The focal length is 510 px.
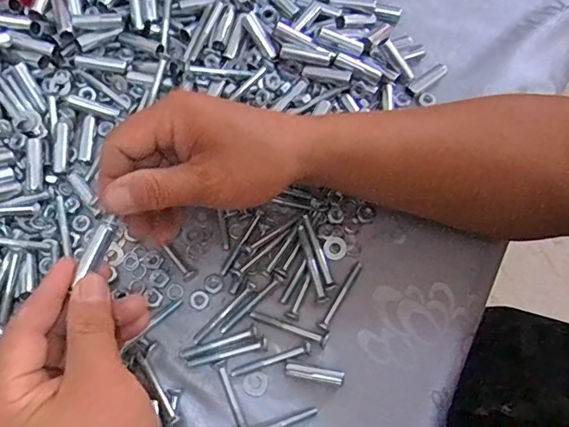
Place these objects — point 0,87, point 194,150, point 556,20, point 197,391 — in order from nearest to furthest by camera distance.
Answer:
point 194,150 < point 197,391 < point 0,87 < point 556,20

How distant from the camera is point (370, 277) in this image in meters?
0.369

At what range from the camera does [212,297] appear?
1.173 feet

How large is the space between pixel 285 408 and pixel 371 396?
2.28 inches

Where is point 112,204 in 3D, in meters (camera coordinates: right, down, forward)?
(-0.097, -0.005, 0.282)

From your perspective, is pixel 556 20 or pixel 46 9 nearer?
pixel 46 9

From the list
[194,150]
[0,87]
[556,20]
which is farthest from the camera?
[556,20]

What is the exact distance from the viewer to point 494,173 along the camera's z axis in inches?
13.06

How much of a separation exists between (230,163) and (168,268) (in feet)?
0.365

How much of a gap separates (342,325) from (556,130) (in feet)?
0.618

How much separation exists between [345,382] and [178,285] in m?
0.134

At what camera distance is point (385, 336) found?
357 millimetres

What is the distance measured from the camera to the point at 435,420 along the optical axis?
34.3 centimetres

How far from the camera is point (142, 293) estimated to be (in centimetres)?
35.8

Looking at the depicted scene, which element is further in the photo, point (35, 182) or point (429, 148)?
point (35, 182)

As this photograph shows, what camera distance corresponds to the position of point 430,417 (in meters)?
0.342

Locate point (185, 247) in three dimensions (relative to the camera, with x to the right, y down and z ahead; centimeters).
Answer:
(-7.4, 2.5, 37.2)

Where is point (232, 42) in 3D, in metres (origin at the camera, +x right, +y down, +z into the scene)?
(-0.042, -0.138, 0.407)

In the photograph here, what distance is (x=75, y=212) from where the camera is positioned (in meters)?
0.373

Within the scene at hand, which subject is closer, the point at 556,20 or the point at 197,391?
the point at 197,391

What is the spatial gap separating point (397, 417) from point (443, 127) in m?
0.194

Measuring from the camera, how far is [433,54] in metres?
0.436

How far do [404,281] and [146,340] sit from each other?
0.187 m
